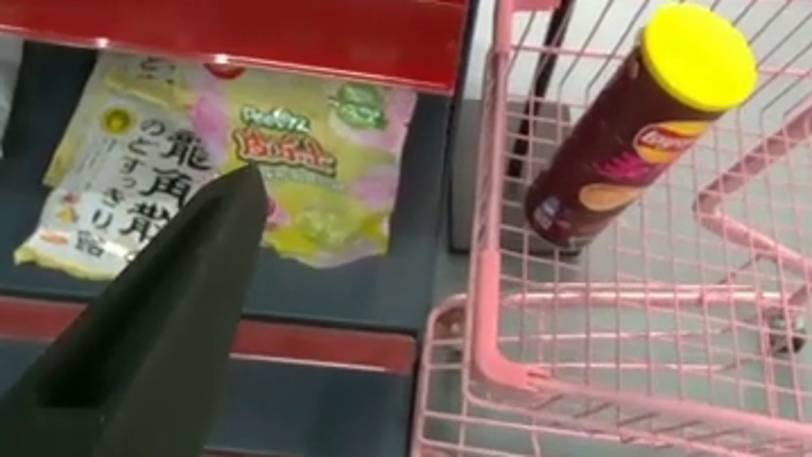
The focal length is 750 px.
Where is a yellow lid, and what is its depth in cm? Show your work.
Position in the image: (697, 55)
Edges: (653, 13), (741, 101)
Span in the image = sqrt((741 - 653)**2 + (101 - 13)**2) = 124 px
True span ~ 6.8 cm
Distance = focal length * true span / span in the image = 750 * 6.8 / 124 = 41.1 cm
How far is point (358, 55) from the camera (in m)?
0.266
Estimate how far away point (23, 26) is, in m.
0.254
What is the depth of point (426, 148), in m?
0.694
